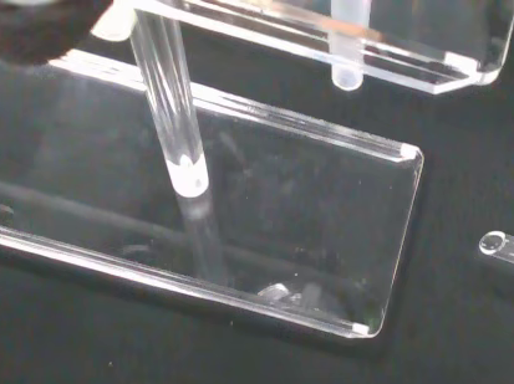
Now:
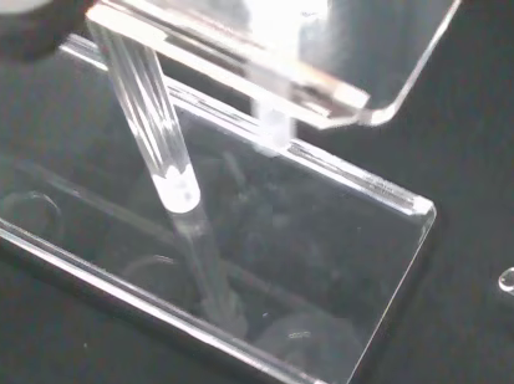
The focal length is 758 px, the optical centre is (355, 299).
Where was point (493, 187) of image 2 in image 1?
[459, 158]
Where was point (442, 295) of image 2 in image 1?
[430, 266]
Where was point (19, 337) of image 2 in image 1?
[44, 366]
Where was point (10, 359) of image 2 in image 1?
out of view
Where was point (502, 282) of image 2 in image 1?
[482, 247]
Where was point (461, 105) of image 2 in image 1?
hidden
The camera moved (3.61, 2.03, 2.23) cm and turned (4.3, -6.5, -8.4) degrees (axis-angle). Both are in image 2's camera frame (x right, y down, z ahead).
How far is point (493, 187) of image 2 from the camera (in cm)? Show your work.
Same point in image 1: (459, 158)
Lens distortion: small
Corrected for the turn = (459, 158) rotated by (-4.3, 6.5, 8.4) degrees = (562, 237)
Parallax in x = 562 - 493 = 69 px
Pixels from centre = 562 - 355 = 207 px
Depth = (focal length * move right - pixels from centre * move ahead) / parallax = (758 * 3.61 - 207 * 2.23) / 69 = (2736.38 - 461.61) / 69 = 2274.77 / 69 = 33.0 cm
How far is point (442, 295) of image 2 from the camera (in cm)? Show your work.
Same point in image 1: (430, 266)
Lens distortion: small
Corrected for the turn = (430, 266) rotated by (-4.3, 6.5, 8.4) degrees = (518, 341)
Parallax in x = 518 - 442 = 76 px
Pixels from centre = 518 - 355 = 163 px
Depth = (focal length * move right - pixels from centre * move ahead) / parallax = (758 * 3.61 - 163 * 2.23) / 76 = (2736.38 - 363.49) / 76 = 2372.89 / 76 = 31.2 cm
